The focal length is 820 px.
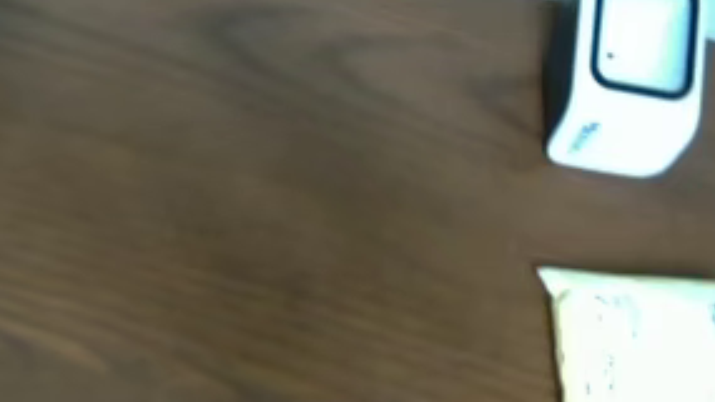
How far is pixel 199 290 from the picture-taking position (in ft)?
1.57

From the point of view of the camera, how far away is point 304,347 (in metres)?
0.48

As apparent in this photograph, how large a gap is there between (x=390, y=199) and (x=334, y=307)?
86 mm

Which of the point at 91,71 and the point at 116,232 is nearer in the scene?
the point at 116,232

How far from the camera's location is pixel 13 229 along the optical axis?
0.47 meters

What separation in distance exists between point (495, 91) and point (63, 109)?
0.979ft

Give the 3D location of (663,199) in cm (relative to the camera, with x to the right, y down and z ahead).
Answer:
(21.4, 0.0, 58.6)

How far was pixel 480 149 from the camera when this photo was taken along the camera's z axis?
0.57 metres

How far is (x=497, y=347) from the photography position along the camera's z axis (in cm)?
50.5

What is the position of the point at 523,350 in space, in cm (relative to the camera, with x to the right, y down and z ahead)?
(10.2, 9.3, 50.9)

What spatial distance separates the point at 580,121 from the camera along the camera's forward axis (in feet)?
1.77

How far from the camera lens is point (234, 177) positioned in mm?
519

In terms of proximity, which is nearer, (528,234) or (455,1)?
(528,234)

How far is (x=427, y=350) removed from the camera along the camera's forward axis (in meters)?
0.49

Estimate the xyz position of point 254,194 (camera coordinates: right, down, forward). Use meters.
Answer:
(-0.066, -0.004, 0.516)

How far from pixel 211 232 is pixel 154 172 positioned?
0.179 ft

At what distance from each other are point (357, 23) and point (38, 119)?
0.23 metres

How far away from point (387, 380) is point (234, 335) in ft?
0.31

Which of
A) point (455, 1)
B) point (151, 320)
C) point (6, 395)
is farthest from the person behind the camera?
point (455, 1)

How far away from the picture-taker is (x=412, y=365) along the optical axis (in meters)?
0.49

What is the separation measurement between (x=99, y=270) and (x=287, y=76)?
0.19 meters

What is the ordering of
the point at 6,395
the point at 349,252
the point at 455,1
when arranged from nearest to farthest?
the point at 6,395
the point at 349,252
the point at 455,1

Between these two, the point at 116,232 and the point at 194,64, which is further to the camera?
the point at 194,64
